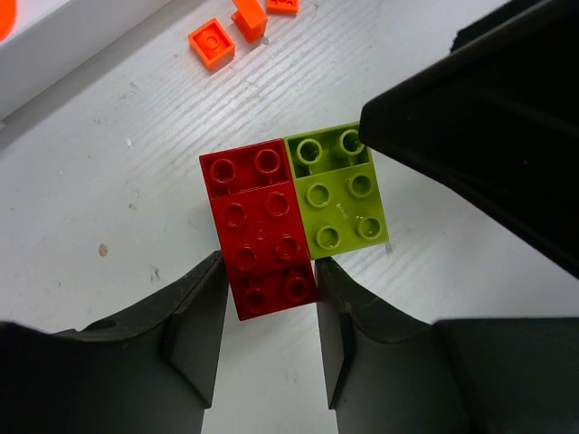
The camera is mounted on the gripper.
What's the extra depth of pixel (109, 298) beyond pixel (528, 233)? Round it. Spell it out. Nine centimetres
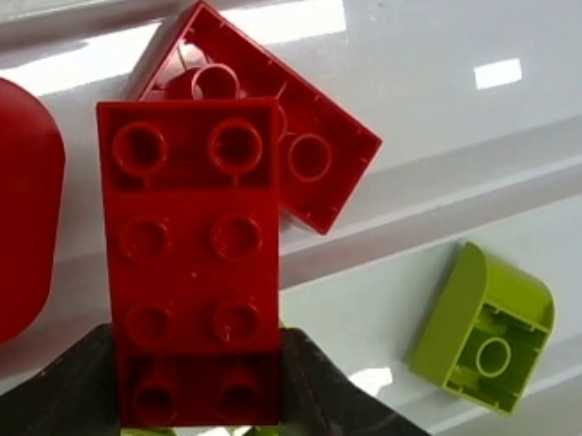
What's the extra depth of pixel (284, 23) beyond pixel (192, 245)? Round it. Spell it out. Eight centimetres
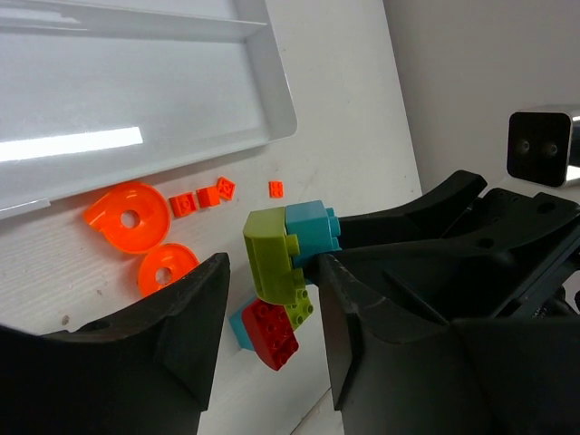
What's the extra depth of pixel (358, 93) beyond pixel (550, 188)? Round it. Spell it out. Twenty-nine centimetres
